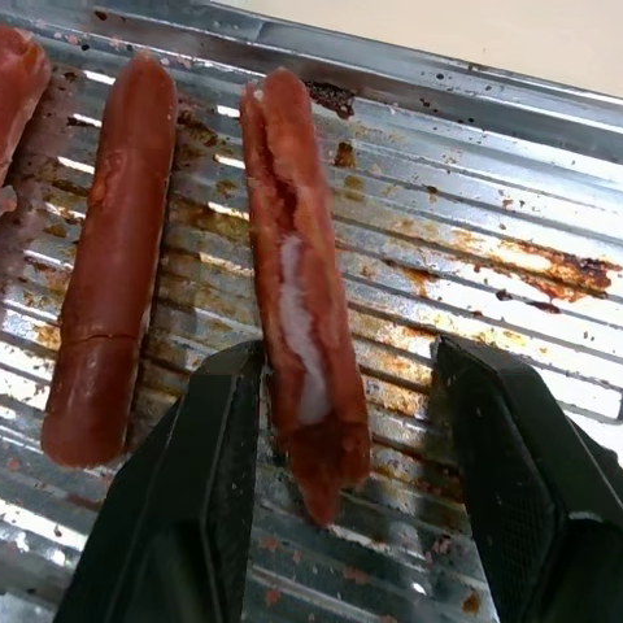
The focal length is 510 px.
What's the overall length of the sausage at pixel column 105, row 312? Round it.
9 cm
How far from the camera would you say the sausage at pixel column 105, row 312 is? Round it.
10 cm
